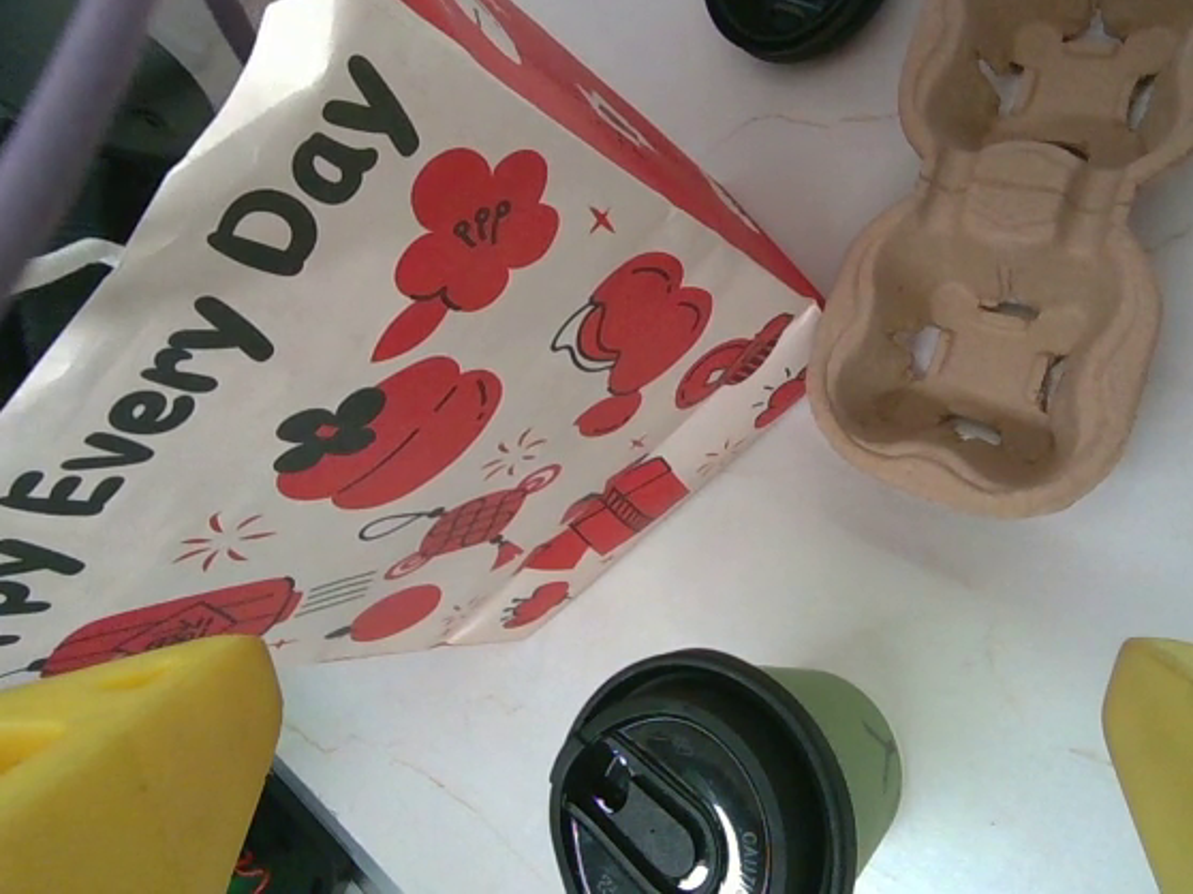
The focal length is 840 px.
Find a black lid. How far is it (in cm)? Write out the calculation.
Position in the image: (695, 777)
Opposite edges: (554, 772), (839, 772)
Apparent size = 839 - 554 = 285 px
Physical size: about 7.6 cm
Distance = focal length * physical size / apparent size = 840 * 7.6 / 285 = 22.4 cm
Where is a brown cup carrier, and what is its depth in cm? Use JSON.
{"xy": [990, 326], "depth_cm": 31.4}
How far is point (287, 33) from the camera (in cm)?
13.4
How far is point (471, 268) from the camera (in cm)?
18.3
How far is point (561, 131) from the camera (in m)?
0.177
